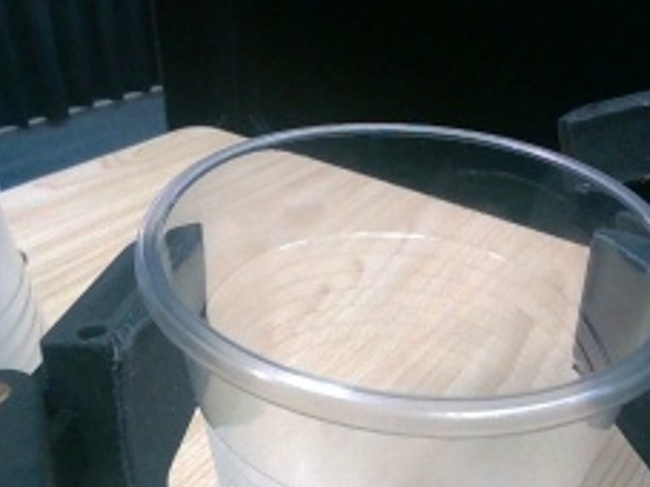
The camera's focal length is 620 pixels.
Q1. In this picture, how far from the camera is point 333,233, in cm? Format: JSON
A1. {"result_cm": 11.1}

Q2. In this picture, how far from the camera is point 253,64, in cm? Format: JSON
A2. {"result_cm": 139.4}

Q3. In this picture, how far from the camera is point 376,73, in cm? Format: JSON
A3. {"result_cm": 119.1}

Q4. In this picture, how far from the camera is point 210,44, in cm? Format: JSON
A4. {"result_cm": 138.4}

